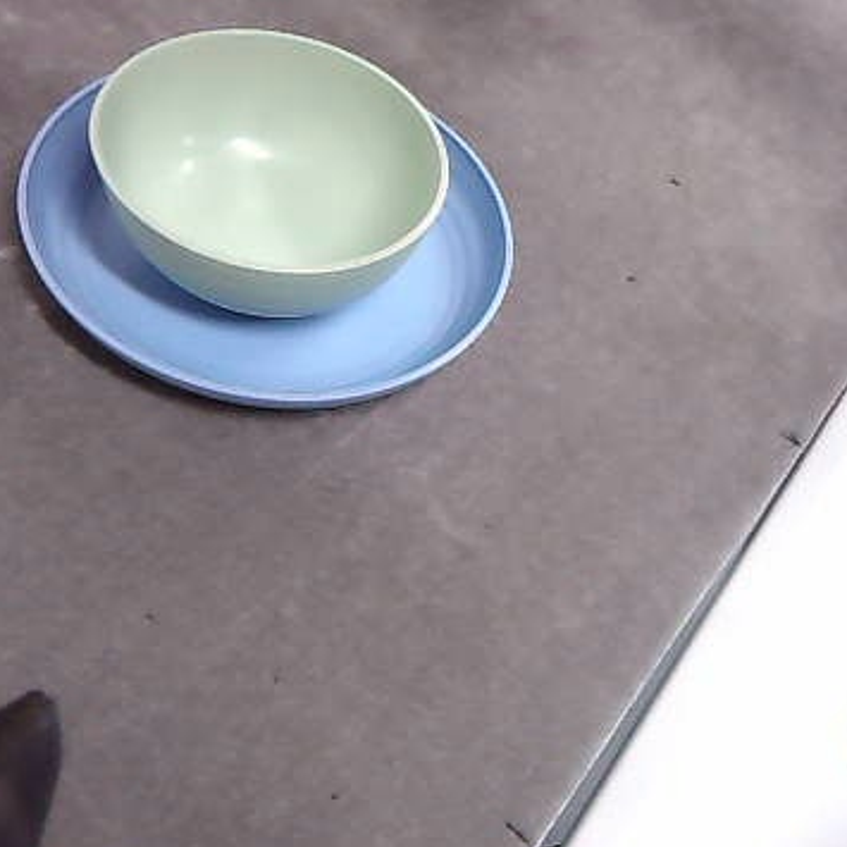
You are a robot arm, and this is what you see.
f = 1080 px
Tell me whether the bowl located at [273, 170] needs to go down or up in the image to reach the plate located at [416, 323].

down

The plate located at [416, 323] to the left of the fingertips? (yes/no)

Yes

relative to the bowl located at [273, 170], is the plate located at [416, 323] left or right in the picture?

right

